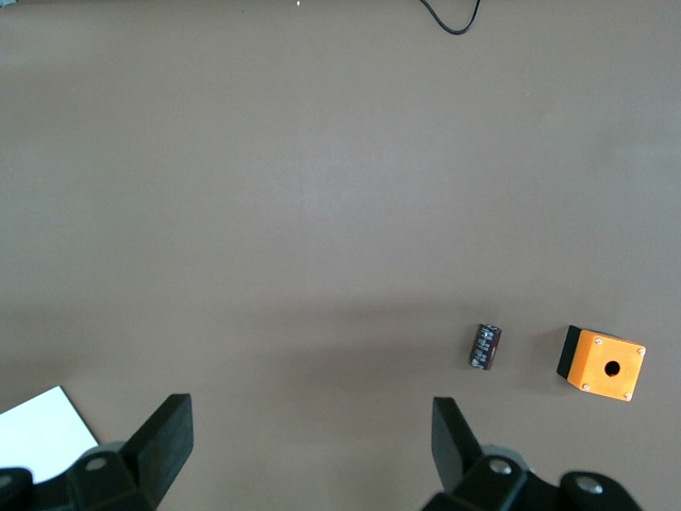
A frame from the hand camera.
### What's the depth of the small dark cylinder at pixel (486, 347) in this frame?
58.4 centimetres

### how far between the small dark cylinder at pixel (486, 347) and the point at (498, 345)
3.3 centimetres

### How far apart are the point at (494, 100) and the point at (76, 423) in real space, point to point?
77.9 centimetres

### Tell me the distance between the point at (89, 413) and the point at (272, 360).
29.8 centimetres

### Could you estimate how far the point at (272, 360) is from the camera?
61.5 centimetres

